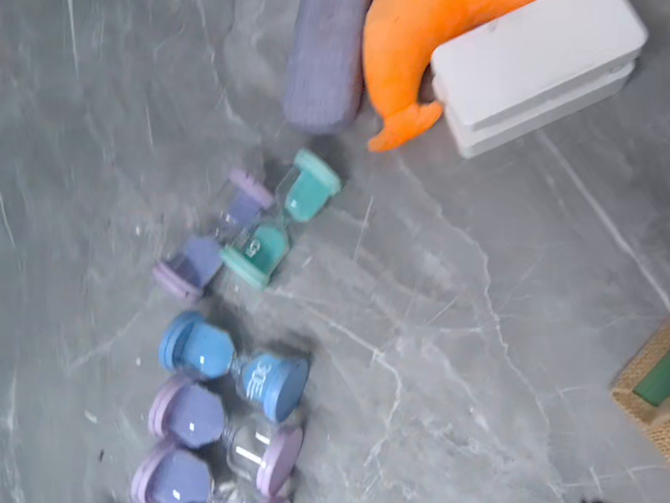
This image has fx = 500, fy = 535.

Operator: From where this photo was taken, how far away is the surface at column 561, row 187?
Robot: That's 0.37 m.
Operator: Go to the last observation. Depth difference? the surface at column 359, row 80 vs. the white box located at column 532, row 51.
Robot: Estimated 0.07 m.
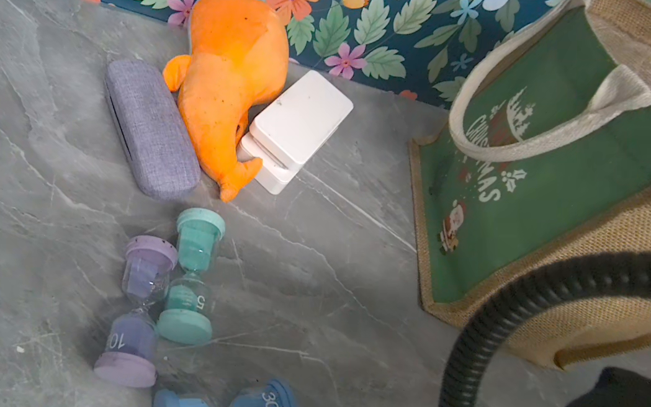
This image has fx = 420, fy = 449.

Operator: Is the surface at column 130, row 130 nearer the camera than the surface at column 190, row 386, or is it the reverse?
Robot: The surface at column 190, row 386 is closer.
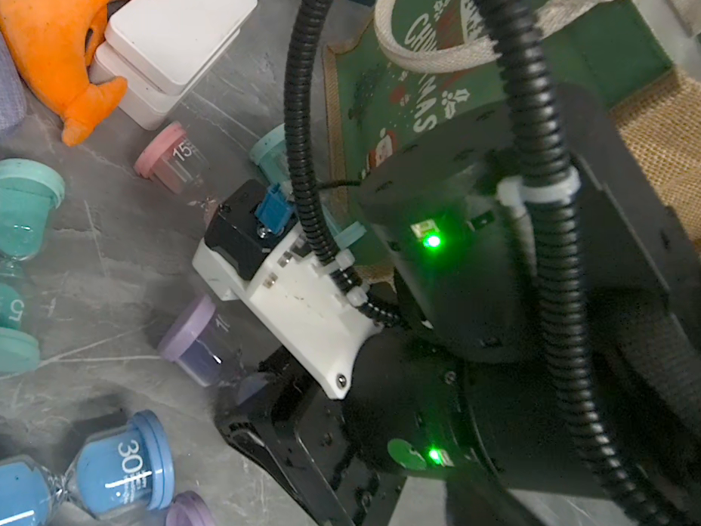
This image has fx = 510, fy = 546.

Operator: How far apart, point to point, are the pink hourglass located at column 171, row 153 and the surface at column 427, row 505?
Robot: It comes to 0.29 m.
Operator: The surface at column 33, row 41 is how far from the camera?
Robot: It's 0.26 m away.
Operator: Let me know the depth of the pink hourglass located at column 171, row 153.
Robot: The camera is 0.32 m from the pink hourglass located at column 171, row 153.
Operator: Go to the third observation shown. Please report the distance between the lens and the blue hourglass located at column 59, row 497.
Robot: 0.22 m from the camera.
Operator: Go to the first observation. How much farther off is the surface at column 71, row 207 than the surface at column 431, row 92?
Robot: That's about 0.08 m.
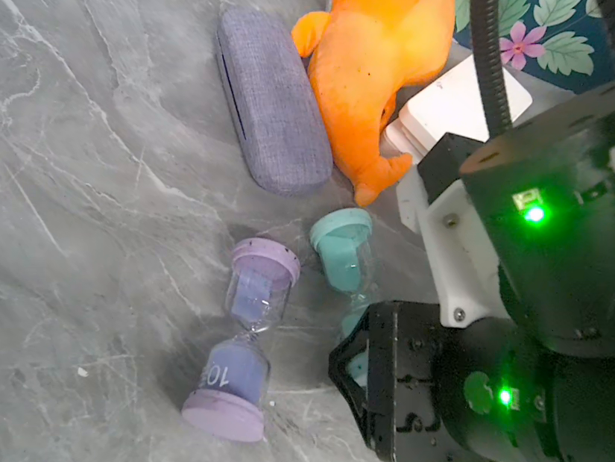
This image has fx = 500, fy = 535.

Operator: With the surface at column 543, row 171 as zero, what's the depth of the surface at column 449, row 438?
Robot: By about 0.09 m.
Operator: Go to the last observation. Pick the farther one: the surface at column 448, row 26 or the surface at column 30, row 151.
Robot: The more distant is the surface at column 448, row 26.
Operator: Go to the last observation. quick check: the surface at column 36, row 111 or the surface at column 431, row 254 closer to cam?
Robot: The surface at column 431, row 254 is closest.
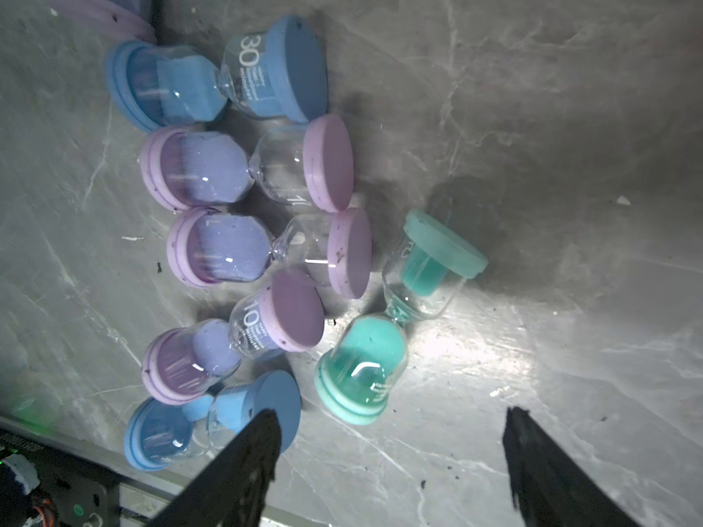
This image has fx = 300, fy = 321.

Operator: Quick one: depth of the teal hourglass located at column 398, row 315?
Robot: The teal hourglass located at column 398, row 315 sits about 0.15 m away.
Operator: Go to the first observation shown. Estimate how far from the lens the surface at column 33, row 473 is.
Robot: It's 0.42 m away.
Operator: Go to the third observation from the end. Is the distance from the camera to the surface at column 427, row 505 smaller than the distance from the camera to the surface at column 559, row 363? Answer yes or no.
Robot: No
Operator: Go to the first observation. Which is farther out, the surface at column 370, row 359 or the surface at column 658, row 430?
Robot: The more distant is the surface at column 370, row 359.
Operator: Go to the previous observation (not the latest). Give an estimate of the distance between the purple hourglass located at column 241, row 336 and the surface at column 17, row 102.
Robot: About 0.20 m apart.
